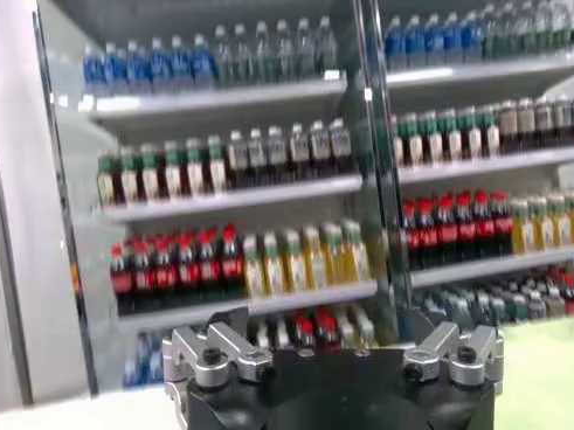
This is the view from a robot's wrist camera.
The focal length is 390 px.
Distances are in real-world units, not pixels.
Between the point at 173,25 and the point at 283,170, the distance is 543 mm.
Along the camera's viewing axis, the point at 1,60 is 1317 mm out.
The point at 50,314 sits 1321 mm from the camera.
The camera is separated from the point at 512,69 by 1063 mm.
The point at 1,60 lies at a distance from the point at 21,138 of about 267 mm.
